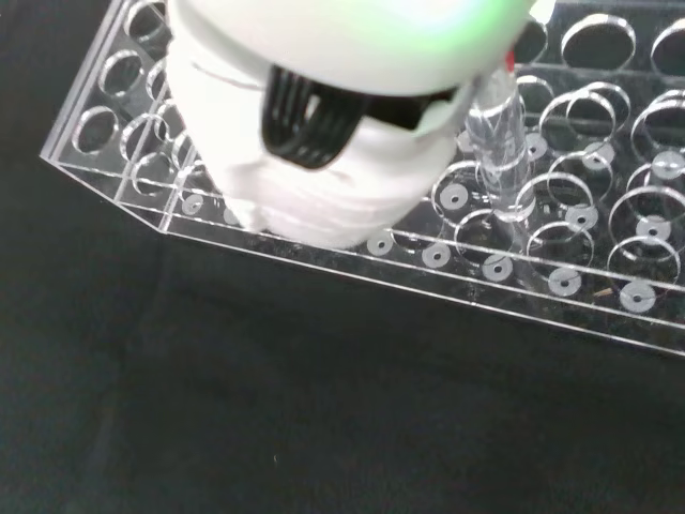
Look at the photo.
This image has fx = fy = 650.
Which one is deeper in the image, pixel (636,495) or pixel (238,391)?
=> pixel (238,391)
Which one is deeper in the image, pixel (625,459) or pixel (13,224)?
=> pixel (13,224)
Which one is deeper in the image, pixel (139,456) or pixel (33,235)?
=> pixel (33,235)
